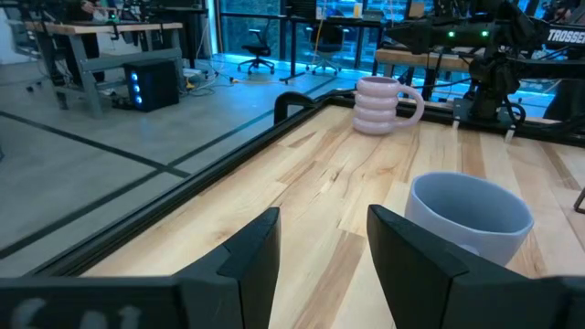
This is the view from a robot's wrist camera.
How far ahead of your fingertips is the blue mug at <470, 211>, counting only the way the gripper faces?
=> 14.1 centimetres
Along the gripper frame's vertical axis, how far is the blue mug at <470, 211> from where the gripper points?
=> down: 7.3 centimetres
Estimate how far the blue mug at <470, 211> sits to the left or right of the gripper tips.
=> right: 14.8 centimetres
